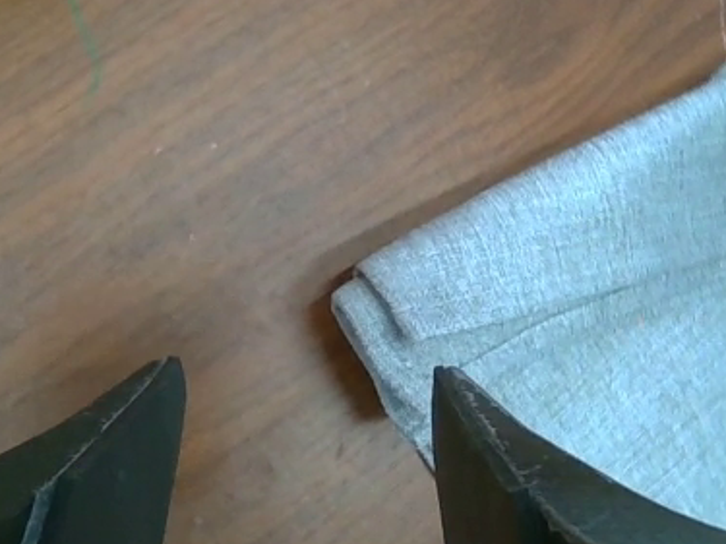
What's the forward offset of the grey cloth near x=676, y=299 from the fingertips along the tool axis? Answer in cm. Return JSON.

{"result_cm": 8.8}

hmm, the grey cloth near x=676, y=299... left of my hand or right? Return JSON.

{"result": "right"}

